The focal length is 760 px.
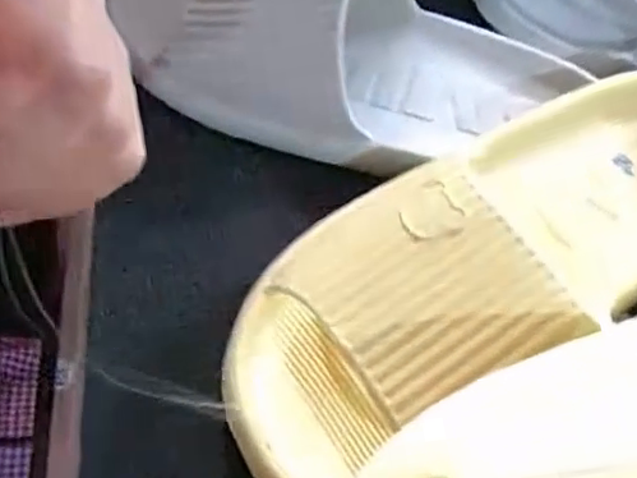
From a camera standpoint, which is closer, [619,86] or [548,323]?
[548,323]

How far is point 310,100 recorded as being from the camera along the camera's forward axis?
344 mm

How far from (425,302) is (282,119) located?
0.122m

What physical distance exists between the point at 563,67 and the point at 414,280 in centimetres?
17.6

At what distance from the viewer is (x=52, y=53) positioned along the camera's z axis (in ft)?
0.483

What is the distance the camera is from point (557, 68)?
392mm

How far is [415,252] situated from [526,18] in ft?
0.704

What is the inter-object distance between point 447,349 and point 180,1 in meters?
0.225

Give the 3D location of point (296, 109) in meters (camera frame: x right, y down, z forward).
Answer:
(-0.010, -0.060, 0.349)

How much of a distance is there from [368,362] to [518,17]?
24.8 centimetres

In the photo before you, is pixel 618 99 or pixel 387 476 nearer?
pixel 387 476

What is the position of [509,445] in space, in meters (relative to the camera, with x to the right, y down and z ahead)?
(0.053, 0.057, 0.218)

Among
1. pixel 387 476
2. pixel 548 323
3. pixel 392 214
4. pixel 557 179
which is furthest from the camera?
pixel 557 179

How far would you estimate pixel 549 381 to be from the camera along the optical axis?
23.4 centimetres

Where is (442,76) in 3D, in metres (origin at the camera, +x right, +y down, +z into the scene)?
(0.063, -0.083, 0.386)

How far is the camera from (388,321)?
28.0cm

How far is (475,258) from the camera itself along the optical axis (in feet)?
0.905

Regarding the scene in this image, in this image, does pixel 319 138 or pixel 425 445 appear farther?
pixel 319 138

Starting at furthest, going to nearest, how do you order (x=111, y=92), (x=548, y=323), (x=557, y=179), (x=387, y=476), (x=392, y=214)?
(x=557, y=179) > (x=392, y=214) > (x=548, y=323) > (x=387, y=476) > (x=111, y=92)

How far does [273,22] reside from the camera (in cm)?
34.8

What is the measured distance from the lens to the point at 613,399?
229 millimetres

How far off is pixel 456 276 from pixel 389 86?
0.450 feet

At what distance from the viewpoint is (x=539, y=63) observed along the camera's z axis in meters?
0.395
